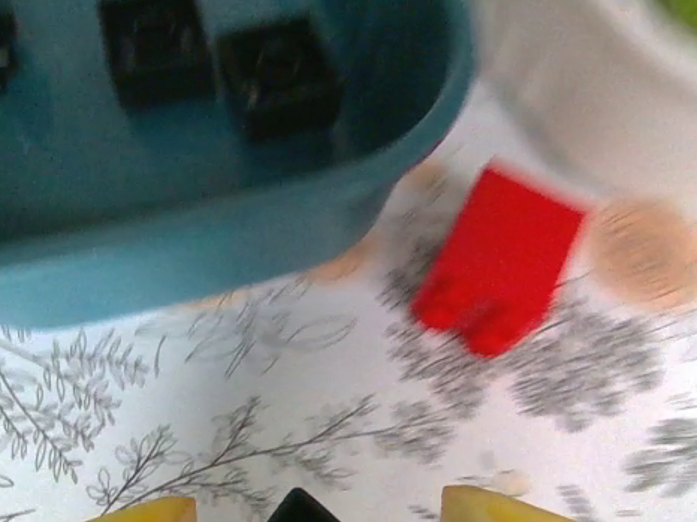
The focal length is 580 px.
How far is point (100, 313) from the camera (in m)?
0.158
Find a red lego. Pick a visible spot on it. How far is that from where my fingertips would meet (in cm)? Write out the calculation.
Where the fingertips would meet: at (318, 520), depth ≈ 9.4 cm
Red lego: at (489, 284), depth ≈ 14.9 cm
Forward = object depth - fingertip depth = 14.9 - 9.4 = 5.5 cm
Right of the fingertips ≈ 4.5 cm
Down from the fingertips ≈ -4.0 cm
Total distance = √(forward² + right² + down²) = √(5.5² + 4.5² + (-4.0)²) = 8.2 cm
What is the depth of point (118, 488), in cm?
15.6
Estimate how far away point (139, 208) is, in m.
0.183
